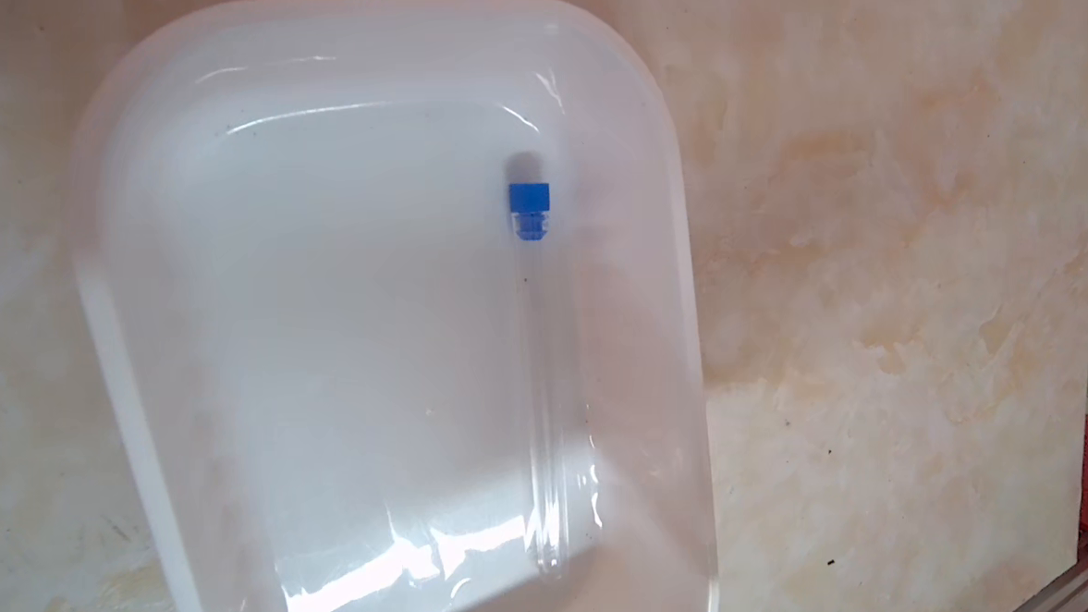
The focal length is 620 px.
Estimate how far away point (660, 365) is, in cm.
23.0
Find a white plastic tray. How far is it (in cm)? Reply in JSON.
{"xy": [303, 139], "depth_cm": 20.6}
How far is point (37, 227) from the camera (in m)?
0.179
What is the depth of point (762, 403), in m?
0.331
